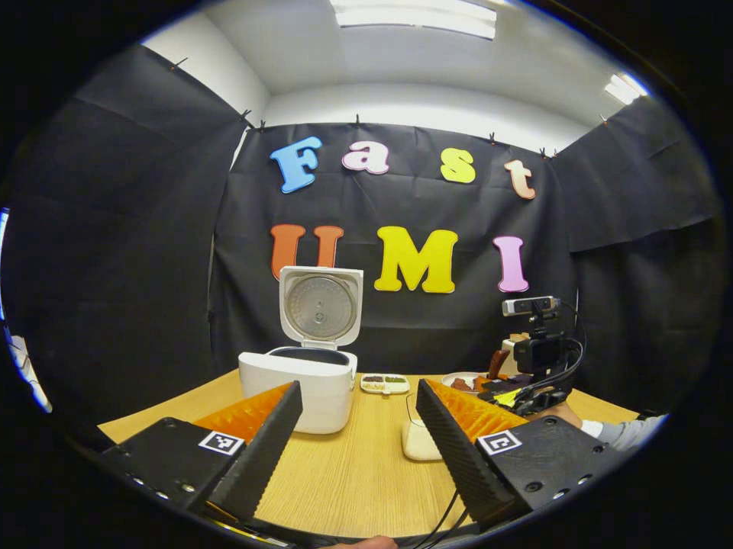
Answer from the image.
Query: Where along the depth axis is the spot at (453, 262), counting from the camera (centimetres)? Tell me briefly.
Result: The estimated depth of the spot at (453, 262) from the camera is 100.4 centimetres.
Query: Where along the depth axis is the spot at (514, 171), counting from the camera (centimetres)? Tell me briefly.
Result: In camera coordinates, the spot at (514, 171) has a depth of 106.8 centimetres.
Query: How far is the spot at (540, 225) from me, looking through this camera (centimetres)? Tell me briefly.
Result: The spot at (540, 225) appears at a camera distance of 102.0 centimetres.
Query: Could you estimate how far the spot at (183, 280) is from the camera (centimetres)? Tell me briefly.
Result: From the lens, the spot at (183, 280) is about 79.9 centimetres away.
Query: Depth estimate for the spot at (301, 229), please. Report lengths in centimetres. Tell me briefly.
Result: The spot at (301, 229) is at a depth of 102.1 centimetres.
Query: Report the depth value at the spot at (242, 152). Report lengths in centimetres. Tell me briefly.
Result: From where the picture was taken, the spot at (242, 152) is about 104.6 centimetres away.
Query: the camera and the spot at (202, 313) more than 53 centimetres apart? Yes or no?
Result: Yes.
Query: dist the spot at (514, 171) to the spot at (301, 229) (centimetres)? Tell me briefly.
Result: The spot at (514, 171) and the spot at (301, 229) sit about 119.2 centimetres from each other.
